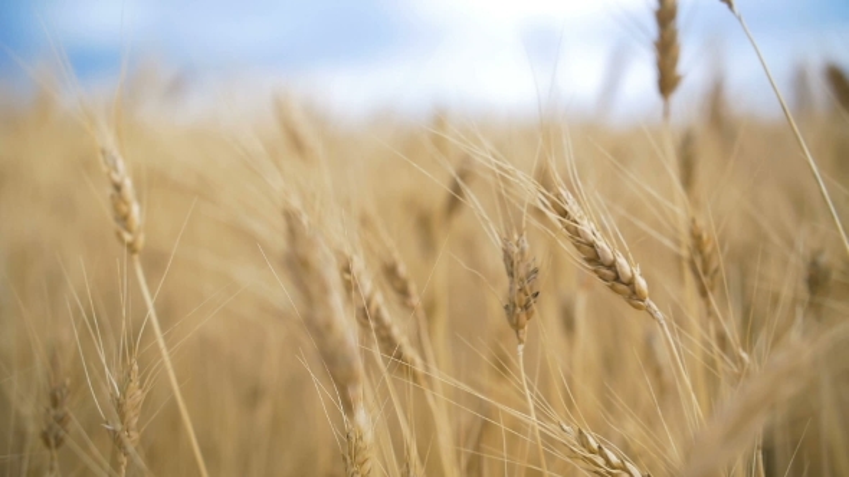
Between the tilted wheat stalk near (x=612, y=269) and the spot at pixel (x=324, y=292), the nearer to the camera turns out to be the spot at pixel (x=324, y=292).
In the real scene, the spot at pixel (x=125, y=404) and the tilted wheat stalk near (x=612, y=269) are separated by 252 mm, point to point.
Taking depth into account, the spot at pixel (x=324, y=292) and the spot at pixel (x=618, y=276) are 146 mm apart.
